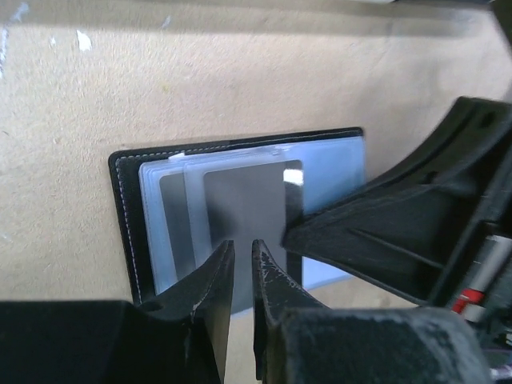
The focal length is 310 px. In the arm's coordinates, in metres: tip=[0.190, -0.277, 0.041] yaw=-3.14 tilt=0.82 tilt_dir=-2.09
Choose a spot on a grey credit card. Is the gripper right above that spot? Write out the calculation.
Grey credit card: pixel (254, 200)
Spot straight below the gripper: (224, 235)
Gap right in the image ~ 0.019 m
Gap up in the image ~ 0.018 m
Image right, in the arm's axes = (cos(yaw), sin(yaw)) = (cos(-3.14), sin(-3.14)) = (-1.000, -0.002)
Image up, in the arm's axes = (-sin(yaw), cos(yaw)) = (0.002, -1.000)
Move = gap right * image right + gap up * image up = 0.019 * (-1.000, -0.002) + 0.018 * (0.002, -1.000) = (-0.019, -0.018) m
Goal = tip + move = (0.190, -0.277) + (-0.019, -0.018) = (0.171, -0.295) m
Length of the move = sqrt((-0.019)**2 + (-0.018)**2) = 0.026 m
Lined up (within 0.02 m)? 0.026 >= 0.02, so no
